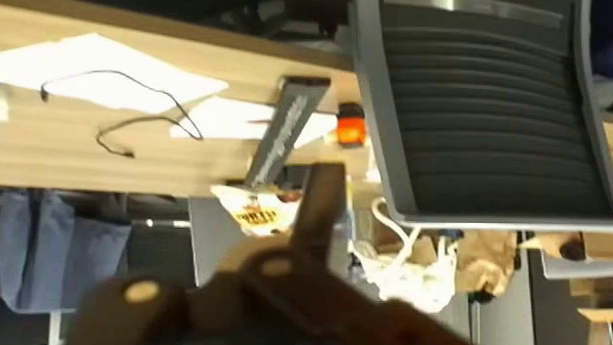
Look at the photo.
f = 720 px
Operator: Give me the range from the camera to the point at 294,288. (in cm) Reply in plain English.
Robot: The point at 294,288 sits 10.6 centimeters from the camera.
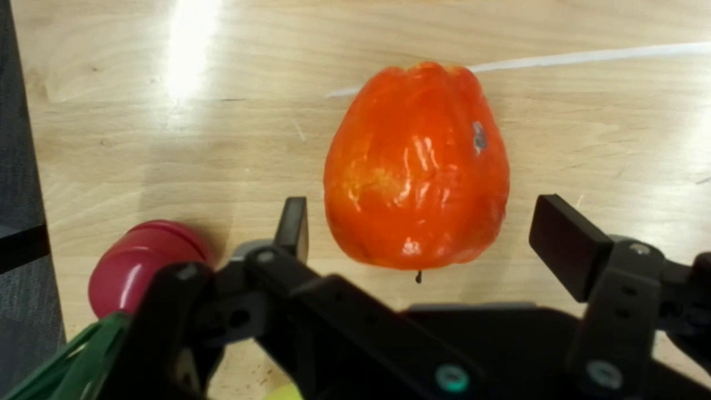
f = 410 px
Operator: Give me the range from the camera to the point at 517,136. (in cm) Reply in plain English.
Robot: The point at 517,136 sits 20.2 centimeters from the camera.
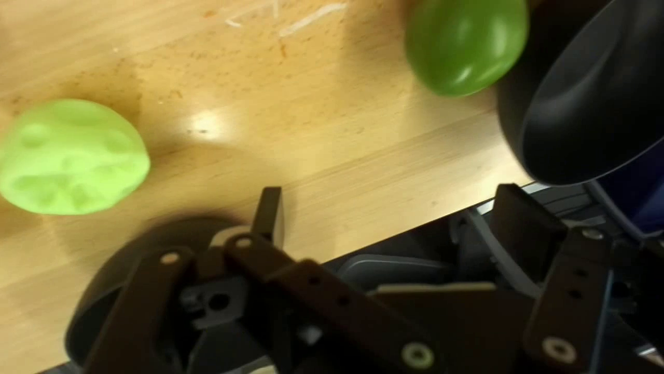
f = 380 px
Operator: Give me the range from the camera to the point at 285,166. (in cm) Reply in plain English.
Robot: The point at 285,166 sits 27.8 centimeters from the camera.
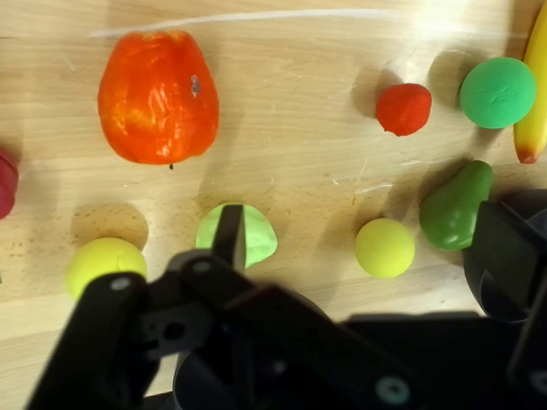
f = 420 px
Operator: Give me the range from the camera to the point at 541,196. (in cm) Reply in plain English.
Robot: The point at 541,196 sits 41.2 centimeters from the camera.
